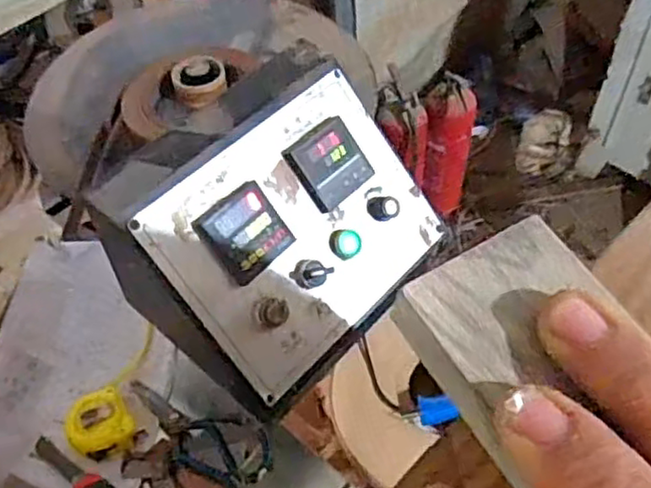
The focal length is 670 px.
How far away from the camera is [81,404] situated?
2.383 feet

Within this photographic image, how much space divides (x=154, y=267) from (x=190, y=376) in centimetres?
24.8

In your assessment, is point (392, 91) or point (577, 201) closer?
point (392, 91)

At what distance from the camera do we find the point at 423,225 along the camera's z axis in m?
0.73

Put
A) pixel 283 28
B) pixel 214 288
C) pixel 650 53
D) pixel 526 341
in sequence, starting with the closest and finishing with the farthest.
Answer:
pixel 526 341 → pixel 214 288 → pixel 283 28 → pixel 650 53

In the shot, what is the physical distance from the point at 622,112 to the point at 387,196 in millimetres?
1305

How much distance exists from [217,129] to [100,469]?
1.248ft

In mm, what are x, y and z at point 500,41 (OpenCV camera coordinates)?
(548, -634, 2124)

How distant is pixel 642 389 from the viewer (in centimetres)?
13.8

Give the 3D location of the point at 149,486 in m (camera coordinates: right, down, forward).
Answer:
(-0.188, 0.258, 0.712)

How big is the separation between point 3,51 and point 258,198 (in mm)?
1312

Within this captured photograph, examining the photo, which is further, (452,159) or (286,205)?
(452,159)

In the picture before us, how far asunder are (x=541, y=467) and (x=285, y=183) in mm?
532

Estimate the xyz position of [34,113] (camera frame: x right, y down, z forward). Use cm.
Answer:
(-48.1, -21.5, 109.9)

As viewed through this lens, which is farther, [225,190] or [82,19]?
[82,19]

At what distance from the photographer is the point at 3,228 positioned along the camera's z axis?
3.117 feet

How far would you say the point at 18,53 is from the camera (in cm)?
168.5

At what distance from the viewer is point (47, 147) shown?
105.9cm

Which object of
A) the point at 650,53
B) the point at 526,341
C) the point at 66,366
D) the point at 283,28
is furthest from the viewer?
the point at 650,53

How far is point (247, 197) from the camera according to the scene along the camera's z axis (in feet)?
2.01

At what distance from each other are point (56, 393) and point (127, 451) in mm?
111

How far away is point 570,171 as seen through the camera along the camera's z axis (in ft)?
6.59

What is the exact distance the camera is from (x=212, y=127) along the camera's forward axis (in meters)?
0.62
